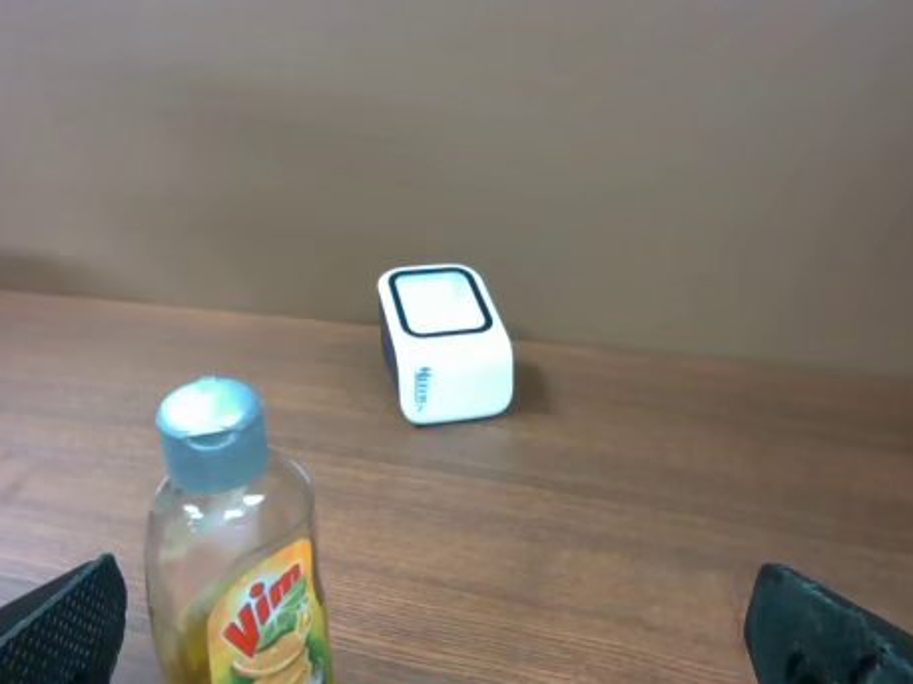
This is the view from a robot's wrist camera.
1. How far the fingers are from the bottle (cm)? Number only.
12.6
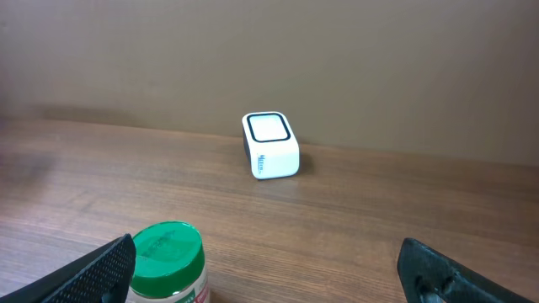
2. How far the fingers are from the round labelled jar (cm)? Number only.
13.0
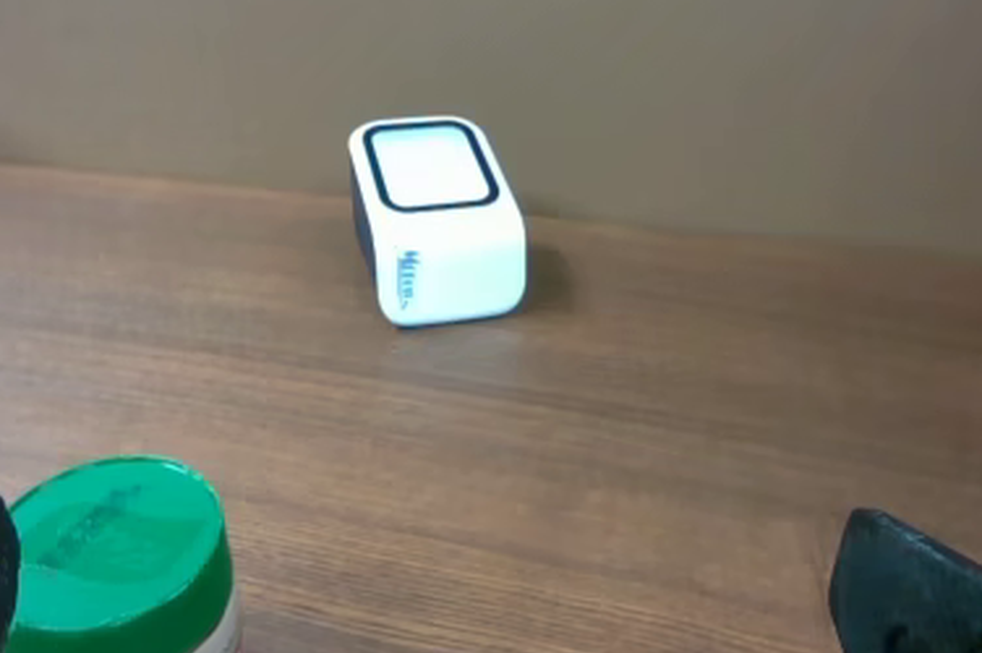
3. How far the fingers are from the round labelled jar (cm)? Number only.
13.0
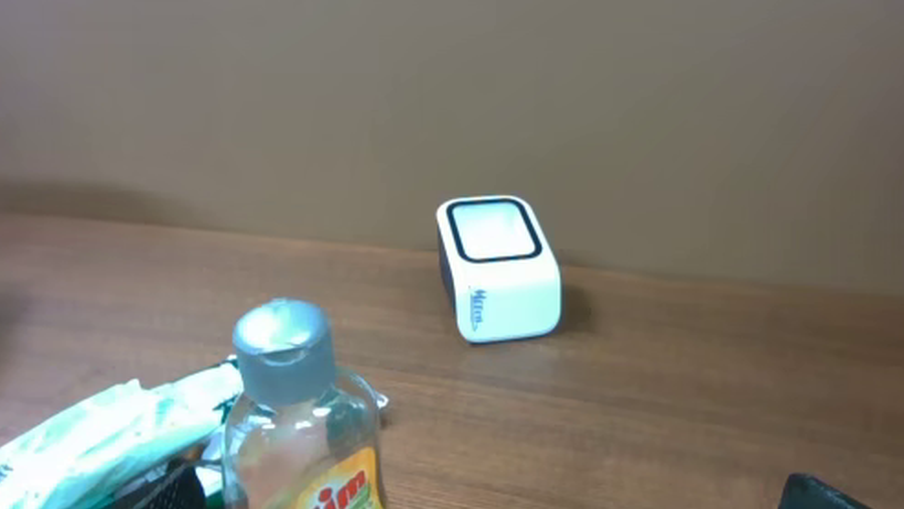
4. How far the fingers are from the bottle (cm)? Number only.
12.5
